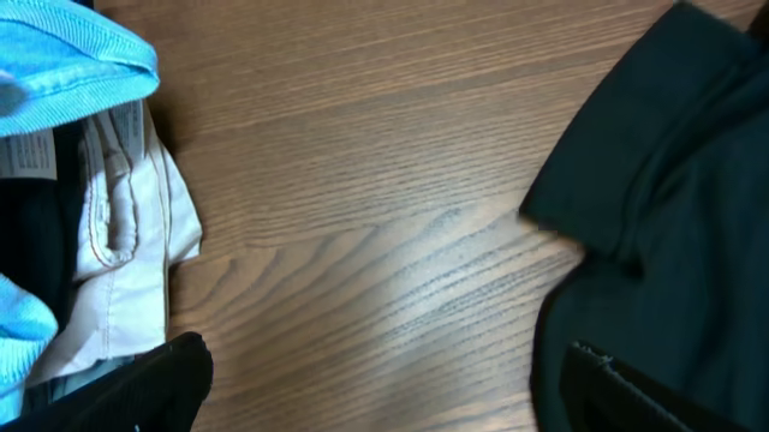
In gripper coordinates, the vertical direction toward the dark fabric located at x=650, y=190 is down.
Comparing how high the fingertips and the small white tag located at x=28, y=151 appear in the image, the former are lower.
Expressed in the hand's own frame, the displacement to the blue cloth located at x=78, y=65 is 5.5 inches left, 2.2 inches up and 4.6 inches forward.
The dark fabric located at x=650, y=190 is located 9.7 inches from the end effector's fingertips.
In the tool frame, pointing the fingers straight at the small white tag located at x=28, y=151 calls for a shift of 6.3 inches left and 0.9 inches up.
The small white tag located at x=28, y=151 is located 7.4 inches from the end effector's fingertips.
